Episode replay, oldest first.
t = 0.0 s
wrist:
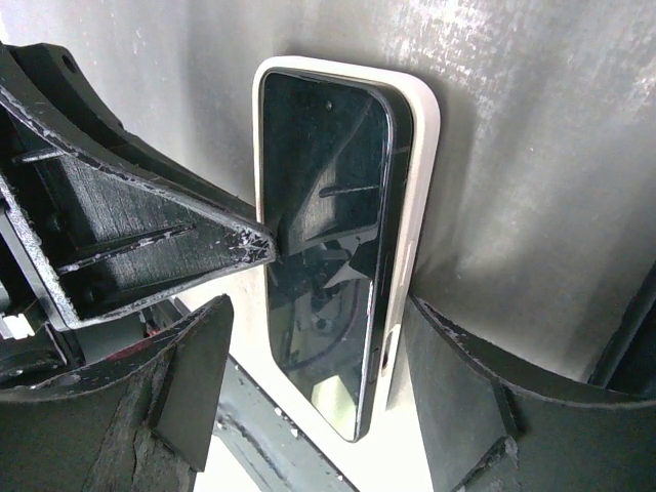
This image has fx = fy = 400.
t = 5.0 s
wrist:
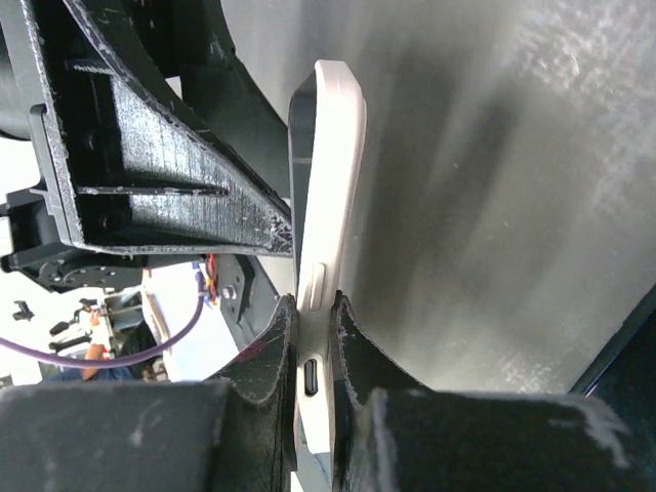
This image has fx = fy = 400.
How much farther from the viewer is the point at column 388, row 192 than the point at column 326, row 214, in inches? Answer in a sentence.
The range offset of the point at column 388, row 192 beyond the point at column 326, row 214 is 2.7 in.

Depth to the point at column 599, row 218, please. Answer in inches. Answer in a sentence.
The point at column 599, row 218 has a depth from the camera of 4.2 in.

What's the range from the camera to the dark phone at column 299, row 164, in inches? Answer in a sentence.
Seen from the camera, the dark phone at column 299, row 164 lies at a depth of 4.2 in.

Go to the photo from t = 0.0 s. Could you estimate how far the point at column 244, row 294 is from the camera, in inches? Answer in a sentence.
Relative to the camera, the point at column 244, row 294 sits at a depth of 9.4 in.

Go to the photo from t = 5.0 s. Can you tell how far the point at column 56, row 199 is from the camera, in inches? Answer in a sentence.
The camera depth at the point at column 56, row 199 is 5.4 in.

